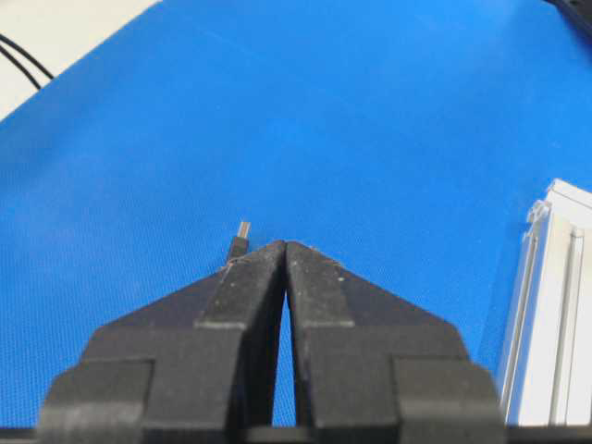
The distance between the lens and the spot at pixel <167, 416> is 6.4 cm.
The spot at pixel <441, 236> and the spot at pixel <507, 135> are 11.1 cm apart.
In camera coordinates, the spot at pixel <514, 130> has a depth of 39.3 cm.
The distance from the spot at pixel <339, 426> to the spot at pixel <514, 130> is 36.9 cm.
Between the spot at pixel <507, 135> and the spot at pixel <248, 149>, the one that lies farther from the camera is the spot at pixel <507, 135>.
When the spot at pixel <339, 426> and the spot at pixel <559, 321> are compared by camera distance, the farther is the spot at pixel <559, 321>.
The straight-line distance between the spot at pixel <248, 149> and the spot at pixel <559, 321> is 18.1 cm.
